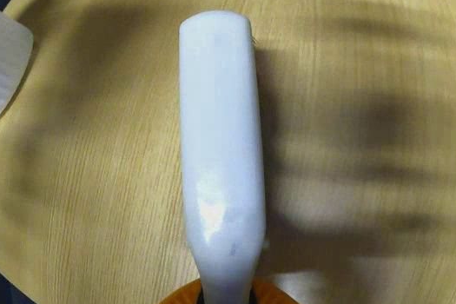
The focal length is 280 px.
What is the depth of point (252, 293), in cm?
11.5
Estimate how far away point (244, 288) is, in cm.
10.1
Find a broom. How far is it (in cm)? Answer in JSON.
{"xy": [221, 142], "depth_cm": 10.0}
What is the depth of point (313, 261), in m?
0.14
